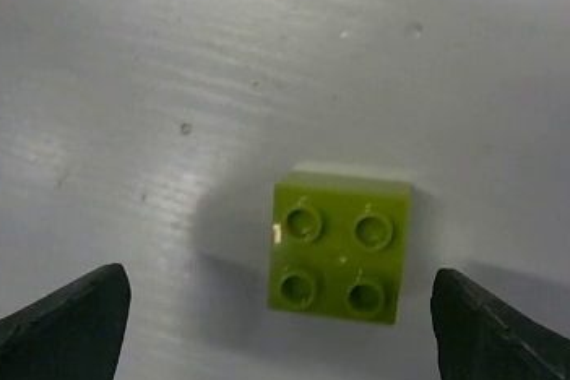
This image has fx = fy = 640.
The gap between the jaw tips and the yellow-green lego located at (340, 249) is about 1.7 centimeters.
